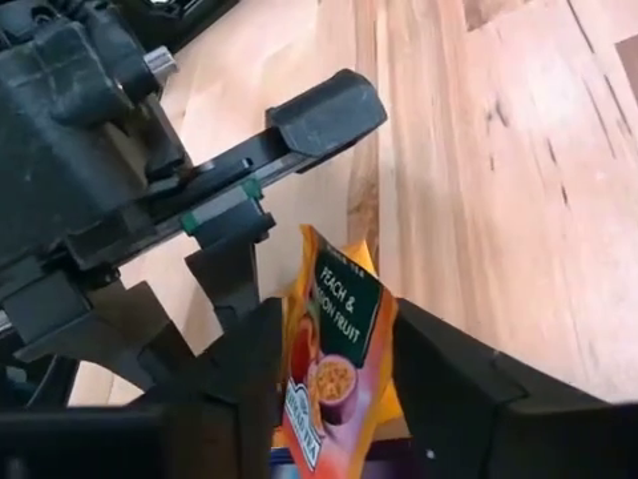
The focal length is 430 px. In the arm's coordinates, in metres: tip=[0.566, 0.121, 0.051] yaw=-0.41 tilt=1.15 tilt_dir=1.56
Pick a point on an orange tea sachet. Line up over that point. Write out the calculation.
Orange tea sachet: at (340, 300)
Going straight down, the gripper lands at: (341, 314)
Offset right in the picture ≈ 0.006 m
Offset up in the picture ≈ -0.001 m
Picture right, in the arm's axes = (cos(yaw), sin(yaw)) = (cos(-0.41), sin(-0.41)) = (0.917, -0.399)
Picture up, in the arm's axes = (-sin(yaw), cos(yaw)) = (0.399, 0.917)
Move = offset right × picture right + offset up × picture up = 0.006 × (0.917, -0.399) + (-0.001) × (0.399, 0.917) = (0.005, -0.003) m
Target = tip + move = (0.566, 0.121) + (0.005, -0.003) = (0.571, 0.118) m
Length of the move = √(0.005² + (-0.003)²) = 0.006 m
Lined up already (within 0.02 m)? 0.006 < 0.02, so yes
